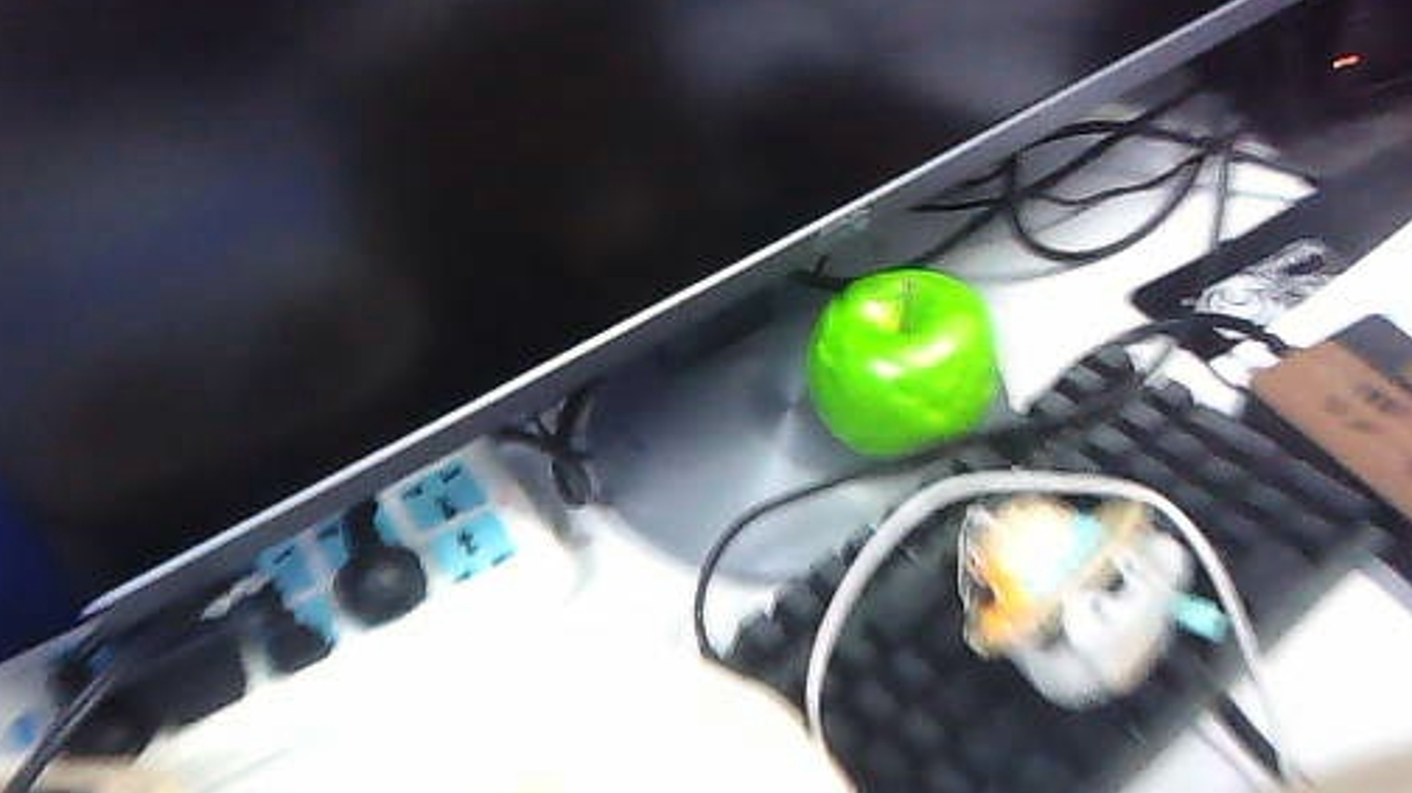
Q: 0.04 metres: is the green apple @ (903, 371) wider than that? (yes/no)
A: Yes.
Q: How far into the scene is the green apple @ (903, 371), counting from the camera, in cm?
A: 52.3 centimetres.
